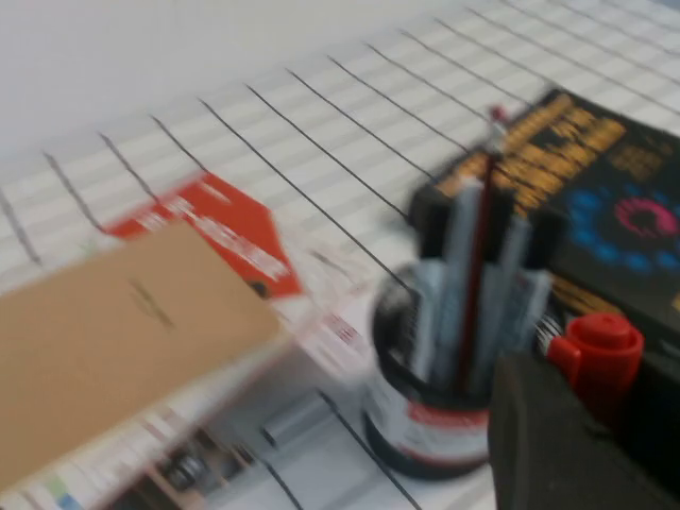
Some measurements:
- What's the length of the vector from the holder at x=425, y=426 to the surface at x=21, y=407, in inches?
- about 9 inches
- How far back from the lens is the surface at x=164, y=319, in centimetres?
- about 40 centimetres
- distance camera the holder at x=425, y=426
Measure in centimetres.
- about 31 centimetres
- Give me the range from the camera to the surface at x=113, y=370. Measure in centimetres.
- about 38 centimetres
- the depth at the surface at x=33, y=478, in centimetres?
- about 33 centimetres
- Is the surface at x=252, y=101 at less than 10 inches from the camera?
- no
